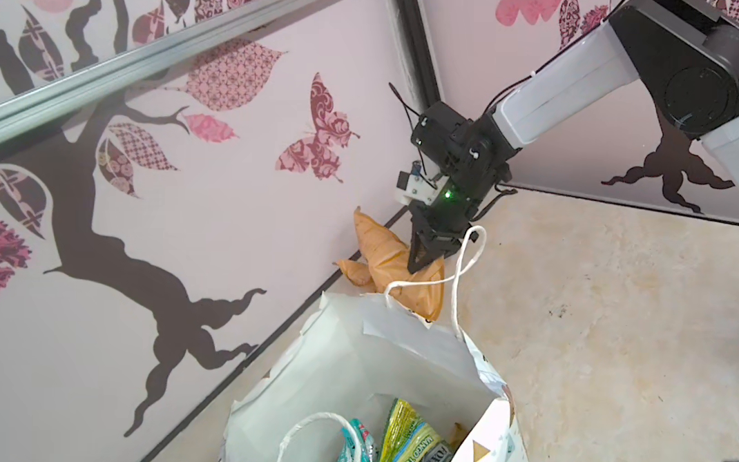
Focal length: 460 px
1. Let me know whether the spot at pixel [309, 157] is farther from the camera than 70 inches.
Nope.
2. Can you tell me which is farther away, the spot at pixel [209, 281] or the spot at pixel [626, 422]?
The spot at pixel [209, 281].
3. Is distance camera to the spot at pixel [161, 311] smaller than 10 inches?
Nope.
